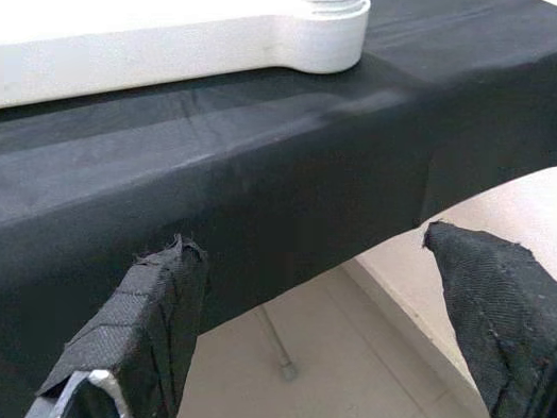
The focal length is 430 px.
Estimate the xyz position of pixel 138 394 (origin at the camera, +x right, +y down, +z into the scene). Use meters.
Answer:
(-0.021, 0.028, 0.067)

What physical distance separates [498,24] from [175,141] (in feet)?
0.926

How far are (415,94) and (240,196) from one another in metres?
0.133

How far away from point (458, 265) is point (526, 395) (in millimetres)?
30

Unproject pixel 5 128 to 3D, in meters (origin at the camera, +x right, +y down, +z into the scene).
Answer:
(-0.152, -0.045, 0.243)

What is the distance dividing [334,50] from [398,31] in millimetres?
92

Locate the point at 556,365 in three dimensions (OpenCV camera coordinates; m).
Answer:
(0.040, 0.022, 0.059)

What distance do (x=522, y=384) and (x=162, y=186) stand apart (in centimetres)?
18.0

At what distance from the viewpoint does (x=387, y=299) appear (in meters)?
1.013

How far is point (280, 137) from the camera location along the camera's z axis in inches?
9.28

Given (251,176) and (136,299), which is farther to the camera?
(251,176)

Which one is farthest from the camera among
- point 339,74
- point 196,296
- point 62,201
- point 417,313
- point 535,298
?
point 417,313

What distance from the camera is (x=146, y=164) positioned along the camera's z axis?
218mm

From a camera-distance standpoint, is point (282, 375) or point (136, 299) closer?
point (136, 299)

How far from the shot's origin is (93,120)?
0.246 meters

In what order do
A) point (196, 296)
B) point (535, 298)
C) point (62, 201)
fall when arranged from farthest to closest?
point (62, 201) > point (196, 296) > point (535, 298)

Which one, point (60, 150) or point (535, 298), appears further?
point (60, 150)

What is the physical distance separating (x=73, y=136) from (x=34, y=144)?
20 mm

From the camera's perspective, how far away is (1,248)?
190 millimetres

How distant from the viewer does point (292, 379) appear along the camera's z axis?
0.953 meters

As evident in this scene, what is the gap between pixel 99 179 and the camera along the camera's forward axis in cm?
21.0

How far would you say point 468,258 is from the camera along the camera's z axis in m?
0.086

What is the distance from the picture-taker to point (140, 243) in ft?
0.708
